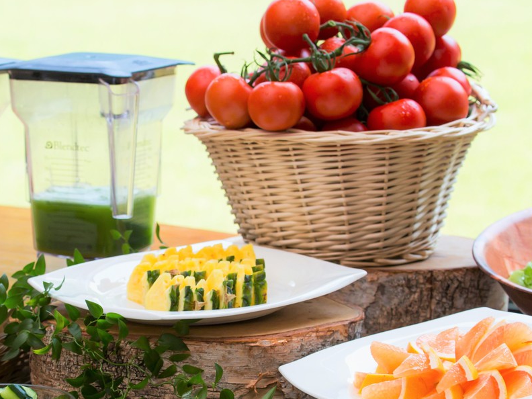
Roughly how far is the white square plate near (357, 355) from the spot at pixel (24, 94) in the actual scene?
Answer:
54.7 cm
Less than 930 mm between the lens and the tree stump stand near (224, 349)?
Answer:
Nope
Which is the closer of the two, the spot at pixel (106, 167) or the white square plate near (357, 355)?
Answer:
The white square plate near (357, 355)
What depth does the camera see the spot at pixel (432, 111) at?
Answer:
185.1 cm
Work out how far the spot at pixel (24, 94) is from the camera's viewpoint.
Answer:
199.8 cm
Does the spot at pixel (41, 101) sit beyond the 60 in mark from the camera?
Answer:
Yep
